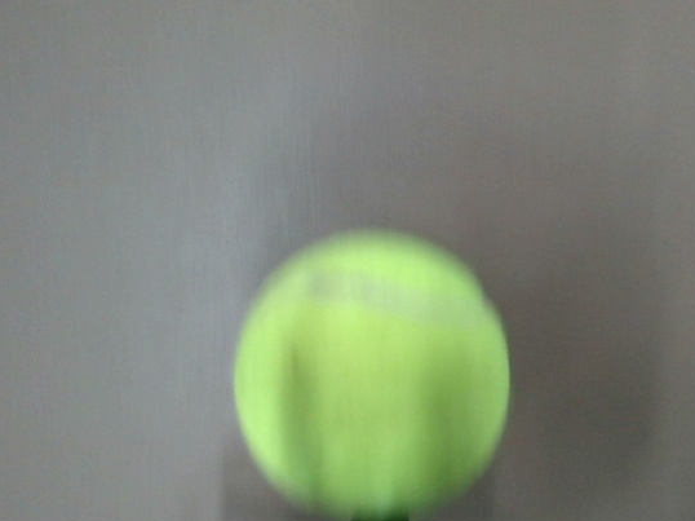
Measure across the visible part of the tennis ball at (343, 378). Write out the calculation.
Physical size ≈ 7.1 cm
Edge pixels: (235, 378), (508, 378)
Apparent size = 508 − 235 = 273 px
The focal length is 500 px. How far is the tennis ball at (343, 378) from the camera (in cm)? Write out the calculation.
Depth = focal length × physical size ÷ apparent size = 500 × 7.1 ÷ 273 = 13.0 cm
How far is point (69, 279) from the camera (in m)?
0.143
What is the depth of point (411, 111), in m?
0.148
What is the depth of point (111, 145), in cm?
14.2
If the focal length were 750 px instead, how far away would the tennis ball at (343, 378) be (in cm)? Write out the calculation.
Depth = focal length × physical size ÷ apparent size = 750 × 7.1 ÷ 273 = 19.5 cm
